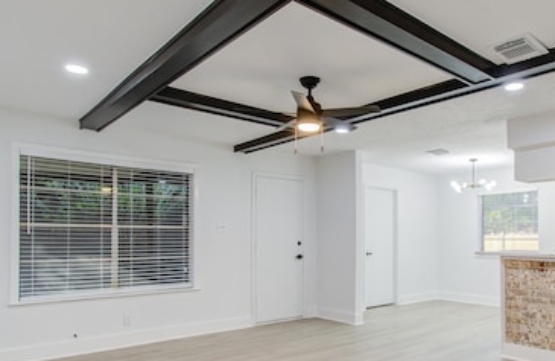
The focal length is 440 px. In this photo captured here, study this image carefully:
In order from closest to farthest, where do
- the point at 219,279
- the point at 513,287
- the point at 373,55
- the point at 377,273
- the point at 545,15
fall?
the point at 545,15 → the point at 373,55 → the point at 513,287 → the point at 219,279 → the point at 377,273

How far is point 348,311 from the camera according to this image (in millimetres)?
6248

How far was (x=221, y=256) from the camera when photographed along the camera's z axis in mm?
6096

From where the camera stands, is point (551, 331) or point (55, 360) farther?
point (55, 360)

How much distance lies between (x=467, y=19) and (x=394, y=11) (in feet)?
1.62

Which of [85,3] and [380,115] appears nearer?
[85,3]

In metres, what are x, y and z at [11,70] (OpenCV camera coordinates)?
(-2.04, -0.82, 3.82)

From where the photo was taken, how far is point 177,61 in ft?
10.5

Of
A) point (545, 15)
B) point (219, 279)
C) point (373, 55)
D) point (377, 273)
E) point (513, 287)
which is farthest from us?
point (377, 273)

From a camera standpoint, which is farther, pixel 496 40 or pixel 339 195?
pixel 339 195

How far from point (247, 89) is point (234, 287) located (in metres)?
3.13

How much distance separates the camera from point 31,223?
489 cm

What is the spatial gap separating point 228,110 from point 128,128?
1662 millimetres

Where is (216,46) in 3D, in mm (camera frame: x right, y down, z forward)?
(-353, -806, 2887)

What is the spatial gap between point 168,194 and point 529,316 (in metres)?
4.48

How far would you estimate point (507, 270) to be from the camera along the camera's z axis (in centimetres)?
423

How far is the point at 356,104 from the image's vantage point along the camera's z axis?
4.46 m

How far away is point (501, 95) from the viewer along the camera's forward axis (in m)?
3.80

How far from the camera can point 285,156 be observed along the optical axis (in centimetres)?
686

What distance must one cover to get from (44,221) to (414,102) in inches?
158

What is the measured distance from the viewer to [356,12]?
2.47m

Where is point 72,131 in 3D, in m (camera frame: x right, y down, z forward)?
(-2.21, -0.49, 5.22)

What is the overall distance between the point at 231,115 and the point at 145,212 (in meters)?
1.92
